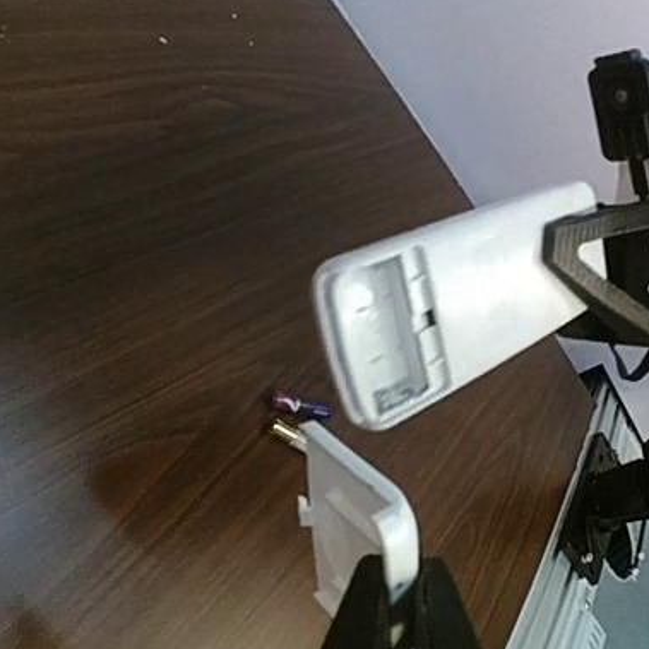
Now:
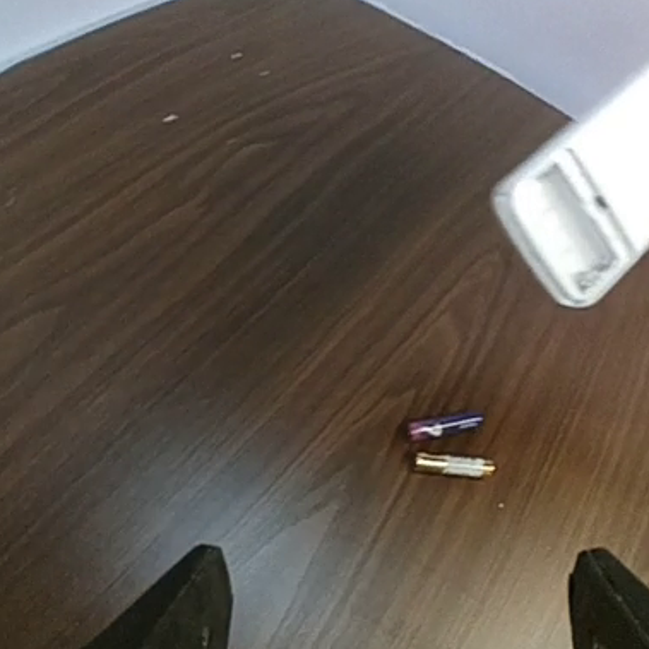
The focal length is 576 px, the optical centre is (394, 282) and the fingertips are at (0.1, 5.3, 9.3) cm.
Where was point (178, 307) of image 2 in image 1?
[116, 206]
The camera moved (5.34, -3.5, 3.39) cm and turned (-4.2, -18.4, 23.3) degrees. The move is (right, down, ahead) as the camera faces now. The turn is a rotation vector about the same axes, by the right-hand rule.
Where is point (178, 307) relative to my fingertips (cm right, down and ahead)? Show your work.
In image 1: (116, 206)
Lens distortion: too large to triangulate
Estimated depth ≈ 31.5 cm
Right of the camera ≈ -12.4 cm
Down from the camera ≈ 1.4 cm
Offset = (right, down, depth) − fingertips = (-12.4, 1.4, 31.5) − (0.1, 5.3, 9.3) = (-12.5, -3.9, 22.2) cm
Between the fingers? no
